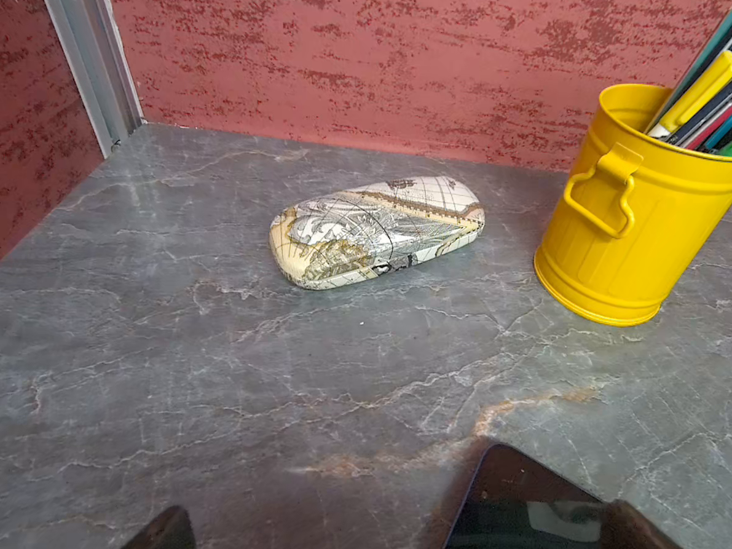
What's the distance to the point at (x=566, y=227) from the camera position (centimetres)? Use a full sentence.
The distance from the camera to the point at (x=566, y=227) is 25.9 cm.
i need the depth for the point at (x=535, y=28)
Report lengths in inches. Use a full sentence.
The point at (x=535, y=28) has a depth from the camera of 14.0 in.
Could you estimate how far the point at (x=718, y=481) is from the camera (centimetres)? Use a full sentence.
Measured from the camera, the point at (x=718, y=481) is 19.4 cm away.
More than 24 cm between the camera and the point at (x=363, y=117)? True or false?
True
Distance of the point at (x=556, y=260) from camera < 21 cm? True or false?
False
